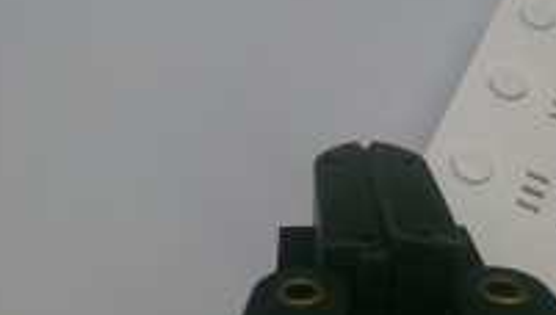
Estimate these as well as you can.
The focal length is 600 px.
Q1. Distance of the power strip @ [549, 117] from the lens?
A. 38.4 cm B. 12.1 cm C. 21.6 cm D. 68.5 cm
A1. C

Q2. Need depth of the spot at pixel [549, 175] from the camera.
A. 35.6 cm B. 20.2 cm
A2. B

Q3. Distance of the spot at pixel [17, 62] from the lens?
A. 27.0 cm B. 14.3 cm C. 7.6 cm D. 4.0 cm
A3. A

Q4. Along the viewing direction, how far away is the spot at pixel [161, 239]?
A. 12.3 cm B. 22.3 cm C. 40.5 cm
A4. B

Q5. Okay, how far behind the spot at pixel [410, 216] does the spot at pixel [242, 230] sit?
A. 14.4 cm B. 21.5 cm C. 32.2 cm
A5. A

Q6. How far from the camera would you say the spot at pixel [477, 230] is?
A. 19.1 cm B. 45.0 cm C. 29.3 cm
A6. A

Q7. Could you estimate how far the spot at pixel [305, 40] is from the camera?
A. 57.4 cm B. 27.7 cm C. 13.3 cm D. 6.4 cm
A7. B

